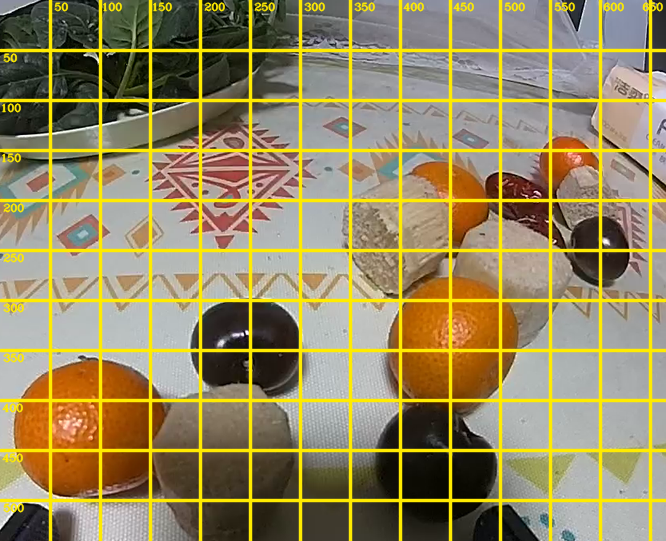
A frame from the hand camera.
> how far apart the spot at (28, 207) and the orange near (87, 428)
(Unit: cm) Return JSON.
{"estimate_cm": 14.8}
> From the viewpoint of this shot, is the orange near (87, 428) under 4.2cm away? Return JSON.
{"estimate": false}
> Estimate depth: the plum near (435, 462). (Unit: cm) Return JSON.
{"estimate_cm": 9.8}
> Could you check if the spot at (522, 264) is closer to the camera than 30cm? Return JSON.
{"estimate": true}
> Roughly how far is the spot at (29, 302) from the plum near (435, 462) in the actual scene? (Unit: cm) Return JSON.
{"estimate_cm": 14.0}
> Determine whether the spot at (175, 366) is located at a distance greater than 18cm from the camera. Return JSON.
{"estimate": false}
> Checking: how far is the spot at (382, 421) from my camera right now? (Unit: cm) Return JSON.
{"estimate_cm": 12.9}
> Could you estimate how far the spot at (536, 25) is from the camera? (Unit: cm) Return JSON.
{"estimate_cm": 31.3}
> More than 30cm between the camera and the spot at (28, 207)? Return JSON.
{"estimate": false}
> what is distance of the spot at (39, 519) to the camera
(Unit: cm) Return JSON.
{"estimate_cm": 8.3}
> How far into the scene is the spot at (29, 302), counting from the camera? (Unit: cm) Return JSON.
{"estimate_cm": 14.7}
